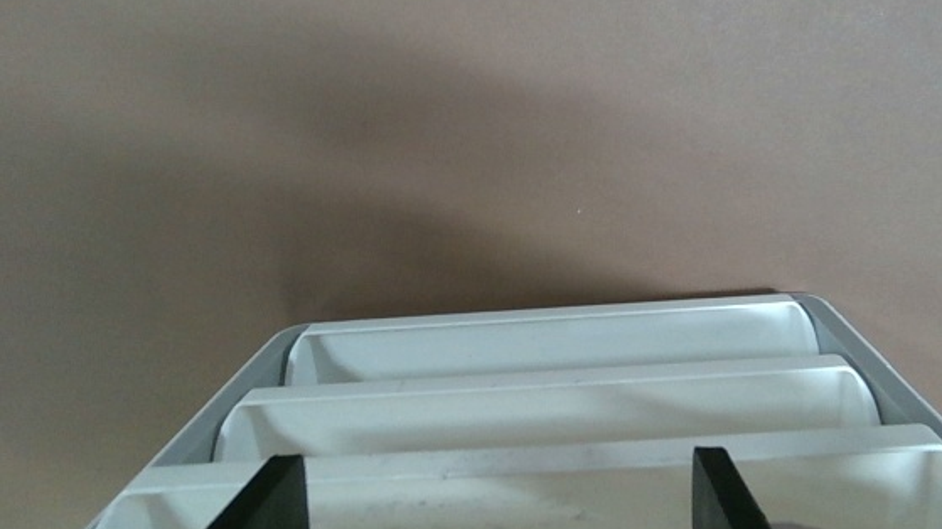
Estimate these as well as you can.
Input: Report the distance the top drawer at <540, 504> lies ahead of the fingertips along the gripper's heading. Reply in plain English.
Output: Around 0.033 meters forward.
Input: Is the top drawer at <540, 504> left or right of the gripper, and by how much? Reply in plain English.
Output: For the top drawer at <540, 504>: 0.009 meters to the right.
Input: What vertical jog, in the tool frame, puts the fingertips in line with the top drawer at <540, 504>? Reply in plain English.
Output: A correction of 0.029 meters down.
